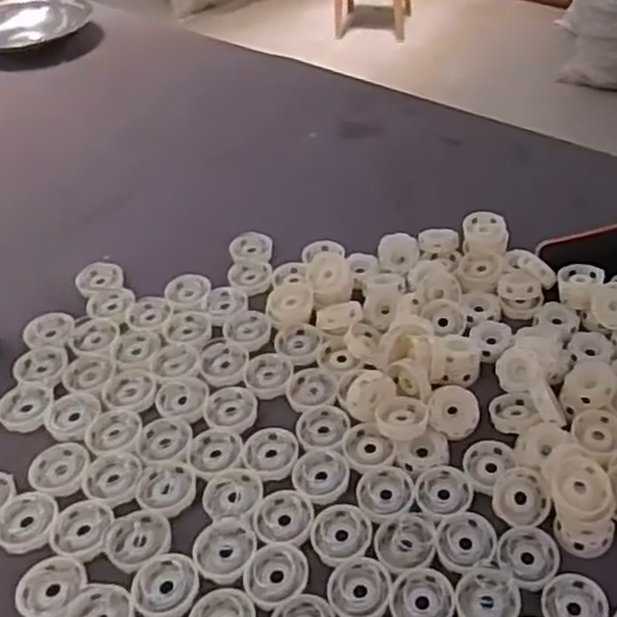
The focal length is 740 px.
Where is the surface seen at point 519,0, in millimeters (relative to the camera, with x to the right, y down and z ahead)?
(643, -943, 2155)

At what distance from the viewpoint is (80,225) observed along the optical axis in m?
1.181

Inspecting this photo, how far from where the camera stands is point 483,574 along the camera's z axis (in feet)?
2.281

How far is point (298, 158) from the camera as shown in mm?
1284

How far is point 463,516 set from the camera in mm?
733

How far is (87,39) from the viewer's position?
1552 millimetres

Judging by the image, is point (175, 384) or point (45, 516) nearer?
point (45, 516)

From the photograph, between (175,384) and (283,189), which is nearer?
(175,384)

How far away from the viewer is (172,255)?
1.085 metres

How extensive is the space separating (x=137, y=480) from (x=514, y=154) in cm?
70.6

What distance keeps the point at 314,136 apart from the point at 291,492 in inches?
27.67

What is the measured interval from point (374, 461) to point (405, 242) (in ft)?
1.055

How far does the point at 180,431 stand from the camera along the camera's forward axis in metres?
0.873

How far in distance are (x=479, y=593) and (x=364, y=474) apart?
0.172 m

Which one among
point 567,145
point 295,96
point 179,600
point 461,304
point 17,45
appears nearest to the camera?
point 179,600

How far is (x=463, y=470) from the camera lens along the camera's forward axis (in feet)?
2.516

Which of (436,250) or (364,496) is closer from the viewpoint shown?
(364,496)

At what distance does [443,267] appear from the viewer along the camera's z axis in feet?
3.125

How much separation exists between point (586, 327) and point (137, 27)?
1145mm

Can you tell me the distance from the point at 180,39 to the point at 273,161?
1.364 ft

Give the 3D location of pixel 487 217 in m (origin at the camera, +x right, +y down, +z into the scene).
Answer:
(0.240, -0.122, 0.967)

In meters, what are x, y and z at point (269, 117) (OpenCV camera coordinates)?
(-0.067, -0.350, 1.361)

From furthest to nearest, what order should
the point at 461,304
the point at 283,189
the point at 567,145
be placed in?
the point at 283,189
the point at 567,145
the point at 461,304
